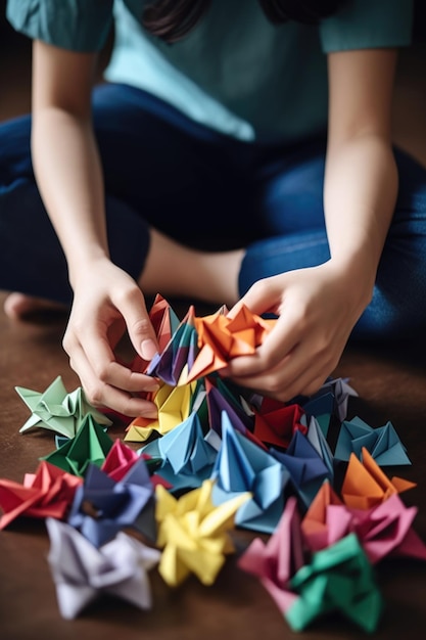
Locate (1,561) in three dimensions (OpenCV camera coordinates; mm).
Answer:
(-190, 217, 667)

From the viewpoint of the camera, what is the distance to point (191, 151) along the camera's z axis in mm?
1263

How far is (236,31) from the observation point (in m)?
1.12

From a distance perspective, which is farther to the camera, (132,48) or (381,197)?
(132,48)

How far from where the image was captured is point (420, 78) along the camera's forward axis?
2430 millimetres

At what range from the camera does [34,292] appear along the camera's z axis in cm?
114

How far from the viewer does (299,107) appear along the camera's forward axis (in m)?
1.19

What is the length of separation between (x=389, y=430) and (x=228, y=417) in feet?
0.63

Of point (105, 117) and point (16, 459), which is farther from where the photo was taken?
point (105, 117)

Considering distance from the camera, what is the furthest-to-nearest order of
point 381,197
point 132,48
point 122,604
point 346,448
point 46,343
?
point 132,48 → point 46,343 → point 381,197 → point 346,448 → point 122,604

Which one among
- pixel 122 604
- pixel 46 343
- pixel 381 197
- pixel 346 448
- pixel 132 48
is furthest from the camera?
pixel 132 48

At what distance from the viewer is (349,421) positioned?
2.77ft

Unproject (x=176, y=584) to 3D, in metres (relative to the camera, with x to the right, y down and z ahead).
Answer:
(-0.03, 0.22, 0.63)

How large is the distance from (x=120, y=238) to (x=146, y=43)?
13.5 inches

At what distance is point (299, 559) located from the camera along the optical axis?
0.61 metres

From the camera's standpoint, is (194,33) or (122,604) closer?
(122,604)

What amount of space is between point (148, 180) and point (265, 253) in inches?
11.4

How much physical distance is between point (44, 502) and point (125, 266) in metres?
0.51

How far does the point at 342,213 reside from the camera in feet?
2.97

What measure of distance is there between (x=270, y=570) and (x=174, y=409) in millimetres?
236

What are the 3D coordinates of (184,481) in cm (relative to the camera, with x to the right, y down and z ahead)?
(-3, 16, 73)

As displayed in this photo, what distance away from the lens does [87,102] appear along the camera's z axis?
3.65 ft

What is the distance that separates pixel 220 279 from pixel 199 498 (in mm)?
528
